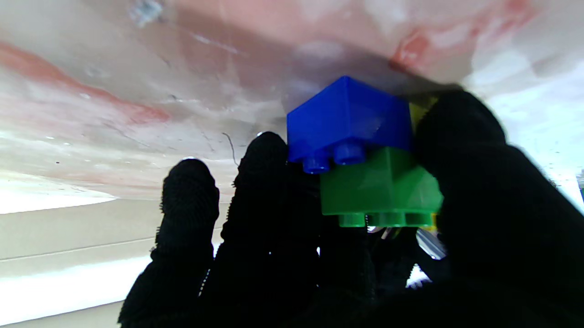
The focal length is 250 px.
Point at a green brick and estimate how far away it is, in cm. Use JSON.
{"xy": [379, 186], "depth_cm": 7.5}
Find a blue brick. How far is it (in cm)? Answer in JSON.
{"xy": [346, 118], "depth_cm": 6.9}
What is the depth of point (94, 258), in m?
0.35
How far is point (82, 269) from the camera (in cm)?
33.9
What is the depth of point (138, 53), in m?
0.07
